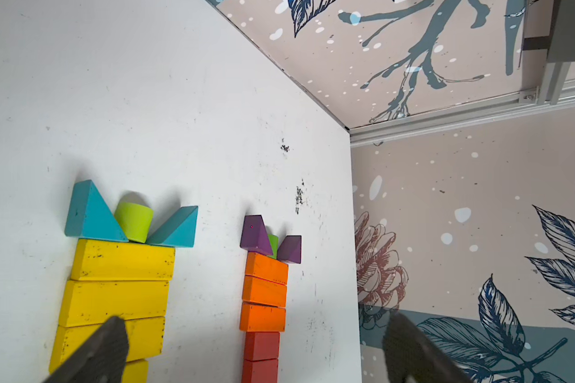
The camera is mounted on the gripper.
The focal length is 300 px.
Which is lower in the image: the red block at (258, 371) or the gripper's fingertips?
The red block at (258, 371)
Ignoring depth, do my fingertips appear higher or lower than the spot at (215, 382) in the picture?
Higher
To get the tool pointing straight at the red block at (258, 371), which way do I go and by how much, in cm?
Right by 0 centimeters, down by 31 centimeters
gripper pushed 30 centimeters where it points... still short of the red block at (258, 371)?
No
